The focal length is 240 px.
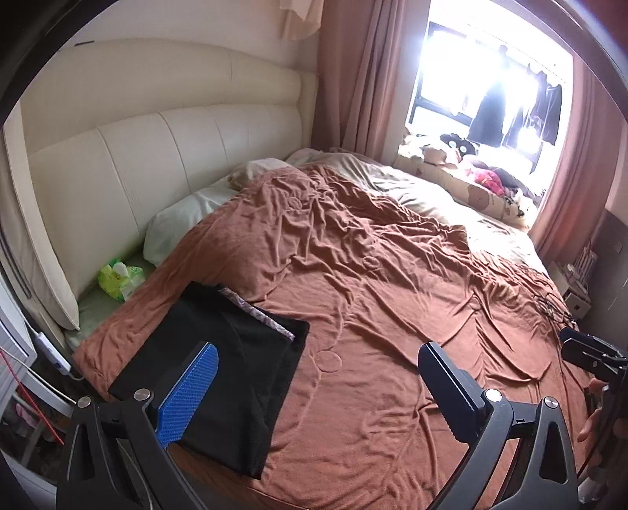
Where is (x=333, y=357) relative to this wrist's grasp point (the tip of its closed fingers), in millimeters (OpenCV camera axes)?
(37, 134, 324)

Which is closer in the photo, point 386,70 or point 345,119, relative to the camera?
point 386,70

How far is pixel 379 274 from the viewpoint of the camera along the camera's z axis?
688 millimetres

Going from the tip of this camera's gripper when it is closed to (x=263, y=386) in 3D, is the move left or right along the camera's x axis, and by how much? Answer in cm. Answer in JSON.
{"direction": "left", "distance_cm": 8.1}

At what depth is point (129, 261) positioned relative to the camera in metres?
0.536

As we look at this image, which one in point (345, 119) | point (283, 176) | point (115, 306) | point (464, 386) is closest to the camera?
point (464, 386)

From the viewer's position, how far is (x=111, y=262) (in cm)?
45.3

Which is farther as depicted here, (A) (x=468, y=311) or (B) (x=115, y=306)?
(A) (x=468, y=311)

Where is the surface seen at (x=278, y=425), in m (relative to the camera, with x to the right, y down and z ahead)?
(-0.059, 0.246, 0.328)

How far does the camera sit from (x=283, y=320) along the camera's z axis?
1.575 feet

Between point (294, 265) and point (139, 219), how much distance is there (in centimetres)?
45.3

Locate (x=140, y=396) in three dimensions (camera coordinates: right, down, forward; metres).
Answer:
(-0.064, 0.046, 0.063)

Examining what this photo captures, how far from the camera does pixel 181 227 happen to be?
0.548m

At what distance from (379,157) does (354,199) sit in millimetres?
824

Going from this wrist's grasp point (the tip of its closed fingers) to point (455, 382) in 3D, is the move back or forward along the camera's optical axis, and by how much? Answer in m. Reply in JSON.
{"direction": "back", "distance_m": 0.057}

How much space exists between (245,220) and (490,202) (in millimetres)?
1649

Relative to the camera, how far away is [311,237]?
2.307 ft

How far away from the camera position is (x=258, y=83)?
0.840 metres

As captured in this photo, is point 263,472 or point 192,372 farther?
point 263,472

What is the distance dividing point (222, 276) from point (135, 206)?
0.321 meters

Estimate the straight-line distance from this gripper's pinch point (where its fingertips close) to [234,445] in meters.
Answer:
0.266

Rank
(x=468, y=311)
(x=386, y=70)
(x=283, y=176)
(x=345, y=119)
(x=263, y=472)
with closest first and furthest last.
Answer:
(x=263, y=472) < (x=468, y=311) < (x=283, y=176) < (x=386, y=70) < (x=345, y=119)

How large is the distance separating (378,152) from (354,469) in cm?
168.3

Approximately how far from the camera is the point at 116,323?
381mm

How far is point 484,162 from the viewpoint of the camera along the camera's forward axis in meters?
1.408

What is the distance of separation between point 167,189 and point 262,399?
613mm

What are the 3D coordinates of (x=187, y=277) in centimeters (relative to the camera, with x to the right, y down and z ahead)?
(-29.3, 1.1, 50.2)
